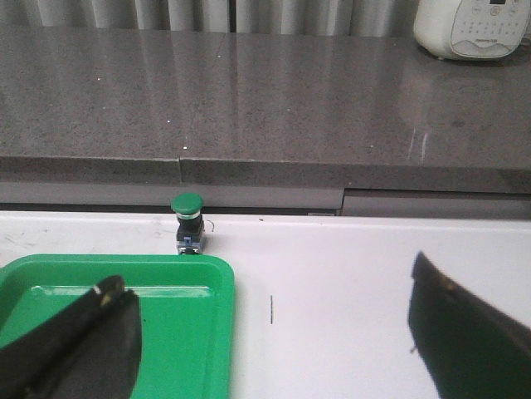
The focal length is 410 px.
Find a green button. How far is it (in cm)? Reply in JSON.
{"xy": [188, 203], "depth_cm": 48.9}
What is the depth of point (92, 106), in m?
0.659
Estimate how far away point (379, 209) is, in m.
0.593
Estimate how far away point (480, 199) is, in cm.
58.0
